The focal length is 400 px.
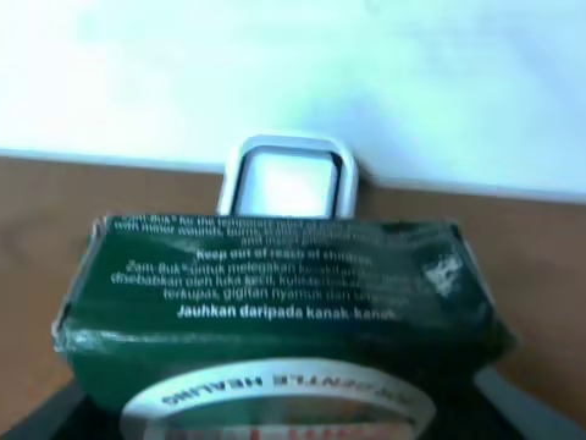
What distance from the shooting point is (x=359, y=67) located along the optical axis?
0.861ft

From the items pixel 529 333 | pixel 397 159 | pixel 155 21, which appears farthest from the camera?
pixel 397 159

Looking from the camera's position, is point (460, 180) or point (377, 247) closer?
point (377, 247)

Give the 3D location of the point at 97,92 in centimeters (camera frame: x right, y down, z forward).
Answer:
(-16.5, -10.7, 31.8)

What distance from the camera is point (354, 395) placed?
62 millimetres

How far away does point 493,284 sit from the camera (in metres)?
0.307

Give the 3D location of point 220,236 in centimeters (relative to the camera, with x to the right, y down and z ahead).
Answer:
(-1.2, 0.3, 6.7)

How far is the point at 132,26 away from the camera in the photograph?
0.862 ft

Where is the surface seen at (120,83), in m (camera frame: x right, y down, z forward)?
(-0.139, -0.110, 0.306)

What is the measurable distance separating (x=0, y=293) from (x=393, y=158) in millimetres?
348

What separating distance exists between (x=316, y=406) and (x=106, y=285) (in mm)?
38

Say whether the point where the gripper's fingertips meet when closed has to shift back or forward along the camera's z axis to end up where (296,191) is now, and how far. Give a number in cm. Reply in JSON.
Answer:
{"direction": "forward", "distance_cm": 16.5}

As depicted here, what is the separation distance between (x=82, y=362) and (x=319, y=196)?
0.697 ft

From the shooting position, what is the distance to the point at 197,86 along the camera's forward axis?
295mm

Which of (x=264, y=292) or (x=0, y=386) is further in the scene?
(x=0, y=386)

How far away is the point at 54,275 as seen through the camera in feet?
1.063

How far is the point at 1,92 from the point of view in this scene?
34.0 cm

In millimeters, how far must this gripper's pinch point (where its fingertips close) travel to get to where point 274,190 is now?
176

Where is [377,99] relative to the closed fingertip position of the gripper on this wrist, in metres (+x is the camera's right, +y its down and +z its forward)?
(0.067, -0.118, 0.186)

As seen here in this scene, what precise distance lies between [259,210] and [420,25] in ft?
0.477

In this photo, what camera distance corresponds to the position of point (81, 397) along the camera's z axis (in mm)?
61

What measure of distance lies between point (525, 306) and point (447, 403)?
270 mm

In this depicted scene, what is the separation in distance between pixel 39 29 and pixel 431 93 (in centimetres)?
28.7

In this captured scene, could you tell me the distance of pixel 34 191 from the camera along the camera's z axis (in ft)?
1.250

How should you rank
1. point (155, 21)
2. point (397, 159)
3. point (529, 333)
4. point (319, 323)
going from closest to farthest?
point (319, 323)
point (155, 21)
point (529, 333)
point (397, 159)

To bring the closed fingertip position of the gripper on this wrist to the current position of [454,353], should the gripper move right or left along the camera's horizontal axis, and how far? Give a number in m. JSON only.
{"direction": "right", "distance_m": 0.031}

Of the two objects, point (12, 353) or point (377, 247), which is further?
point (12, 353)
